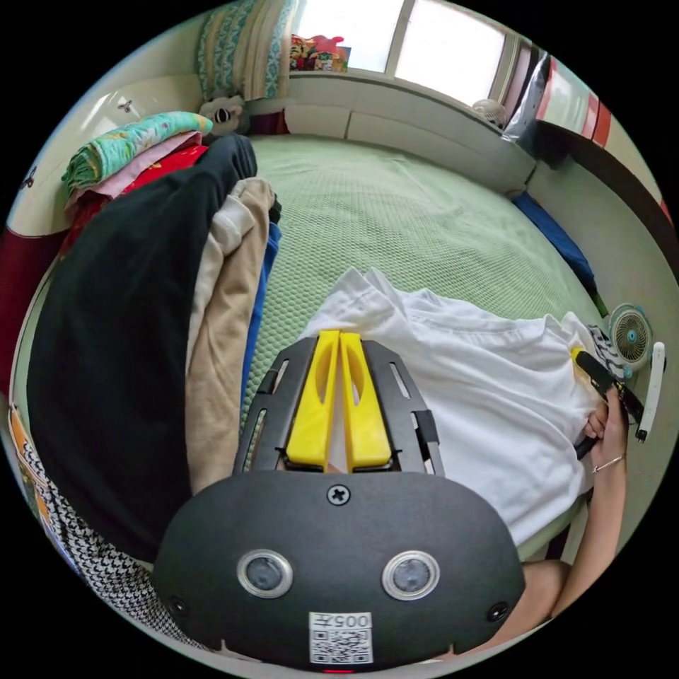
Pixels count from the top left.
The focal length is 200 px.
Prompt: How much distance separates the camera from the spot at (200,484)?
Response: Approximately 3.8 in.

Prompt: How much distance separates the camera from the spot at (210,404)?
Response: Approximately 4.6 in.

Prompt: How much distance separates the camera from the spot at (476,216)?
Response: Approximately 18.9 in.

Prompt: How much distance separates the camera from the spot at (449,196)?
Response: Approximately 20.6 in.

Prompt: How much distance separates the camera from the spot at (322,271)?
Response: Approximately 9.6 in.

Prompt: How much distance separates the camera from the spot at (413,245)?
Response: Approximately 11.8 in.

